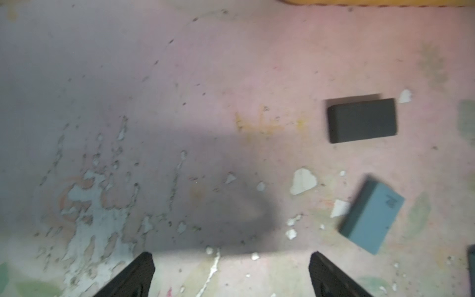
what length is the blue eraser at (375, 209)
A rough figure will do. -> Around 0.04 m, longest side.
